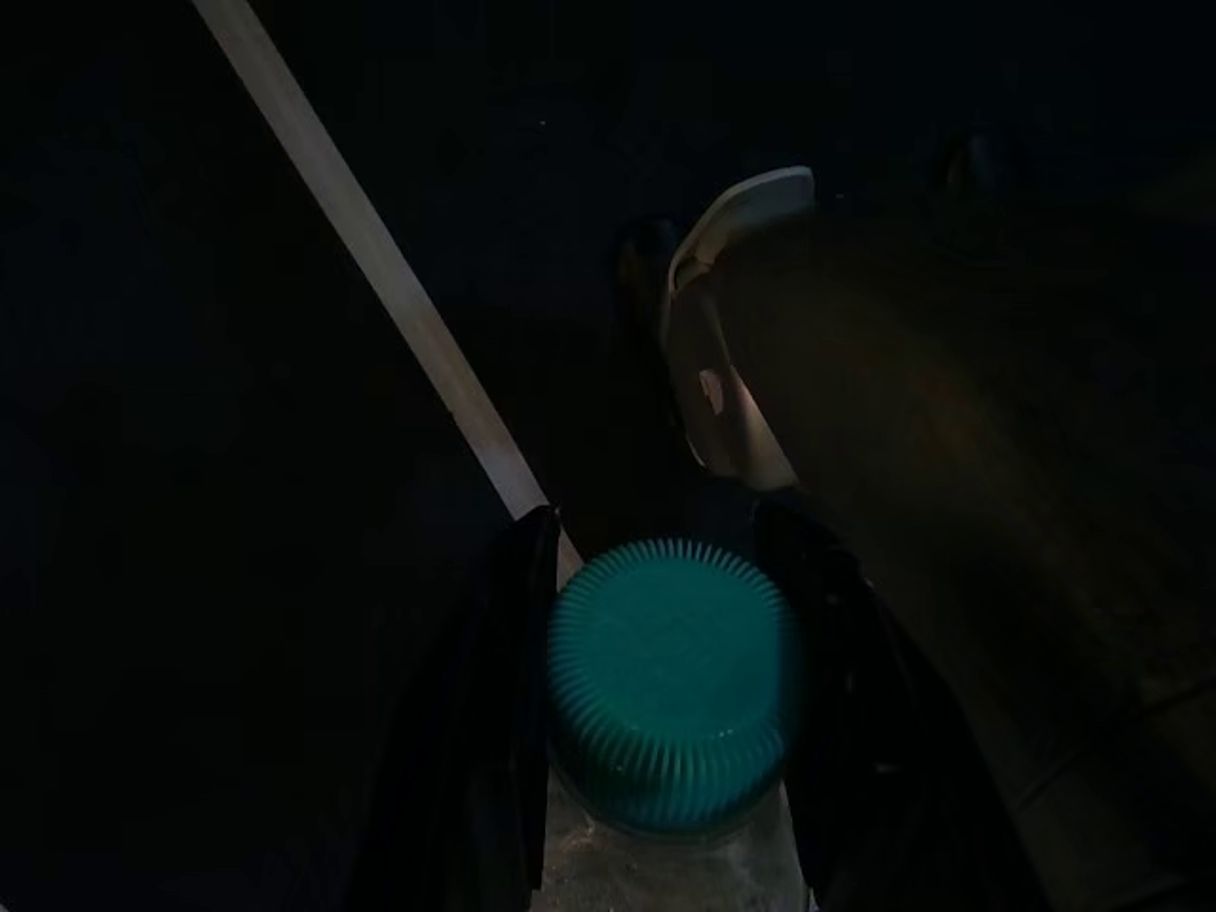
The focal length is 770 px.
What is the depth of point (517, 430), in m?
0.554
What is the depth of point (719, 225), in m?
0.250
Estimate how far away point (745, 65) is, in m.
0.525
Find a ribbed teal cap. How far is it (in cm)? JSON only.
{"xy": [673, 637], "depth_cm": 8.3}
